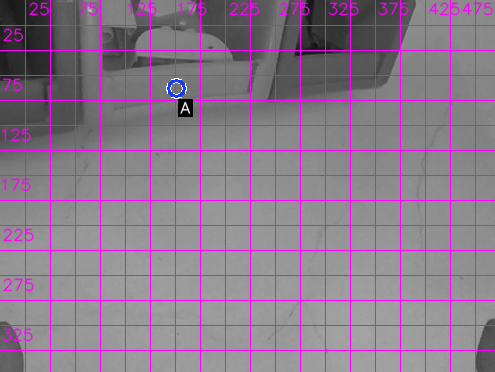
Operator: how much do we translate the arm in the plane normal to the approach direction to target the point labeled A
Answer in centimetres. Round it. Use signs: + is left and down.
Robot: [4, -1]
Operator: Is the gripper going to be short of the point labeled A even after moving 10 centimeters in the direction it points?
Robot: Yes.
